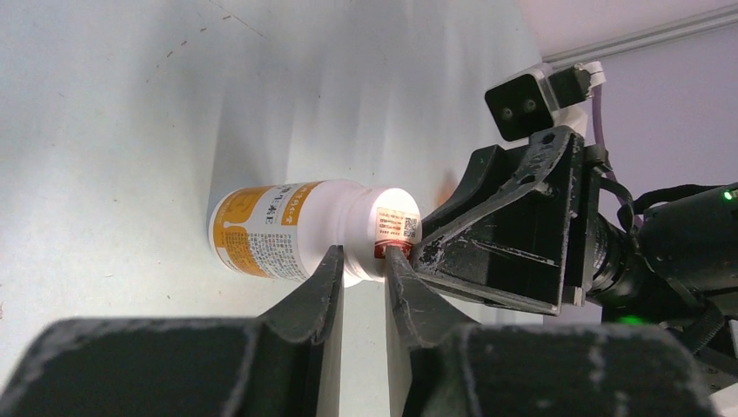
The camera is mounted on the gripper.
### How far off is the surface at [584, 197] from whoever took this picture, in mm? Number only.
201

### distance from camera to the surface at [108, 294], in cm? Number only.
16.1

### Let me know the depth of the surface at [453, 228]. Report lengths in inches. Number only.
6.5

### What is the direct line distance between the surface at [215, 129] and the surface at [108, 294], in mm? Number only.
95

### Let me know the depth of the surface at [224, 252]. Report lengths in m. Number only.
0.191

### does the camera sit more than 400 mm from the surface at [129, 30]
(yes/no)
No

